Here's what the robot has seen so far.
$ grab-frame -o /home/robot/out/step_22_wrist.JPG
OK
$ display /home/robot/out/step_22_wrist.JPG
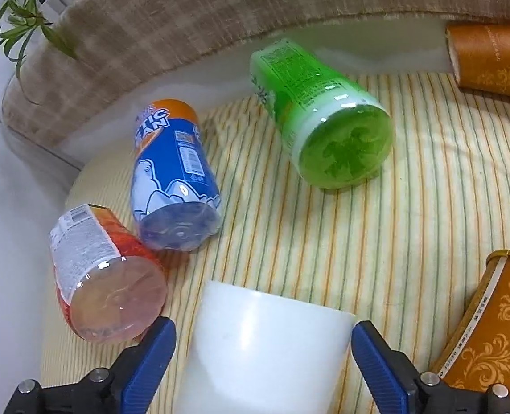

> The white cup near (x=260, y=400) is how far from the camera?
roughly 7.9 centimetres
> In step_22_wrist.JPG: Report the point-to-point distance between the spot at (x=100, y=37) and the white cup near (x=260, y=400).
roughly 30.4 centimetres
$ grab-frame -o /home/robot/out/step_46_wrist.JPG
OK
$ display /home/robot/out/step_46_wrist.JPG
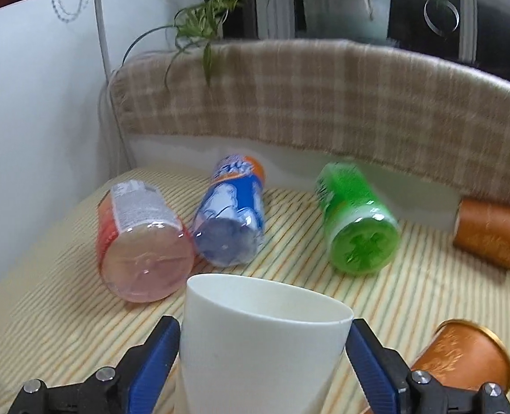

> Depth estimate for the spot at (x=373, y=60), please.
roughly 23.3 centimetres
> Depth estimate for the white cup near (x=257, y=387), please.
roughly 7.7 centimetres
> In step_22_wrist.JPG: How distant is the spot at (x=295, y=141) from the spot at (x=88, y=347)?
roughly 27.4 centimetres
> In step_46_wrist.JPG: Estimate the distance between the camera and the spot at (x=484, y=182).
roughly 22.3 centimetres
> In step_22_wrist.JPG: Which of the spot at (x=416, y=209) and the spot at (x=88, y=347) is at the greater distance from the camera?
the spot at (x=88, y=347)
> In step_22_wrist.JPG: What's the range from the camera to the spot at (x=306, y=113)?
roughly 13.6 centimetres
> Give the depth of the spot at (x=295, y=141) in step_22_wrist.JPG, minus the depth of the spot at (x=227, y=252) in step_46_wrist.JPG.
-9.4 centimetres
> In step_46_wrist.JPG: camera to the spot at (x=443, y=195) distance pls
roughly 25.9 centimetres
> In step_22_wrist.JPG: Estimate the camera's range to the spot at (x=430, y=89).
roughly 17.9 centimetres
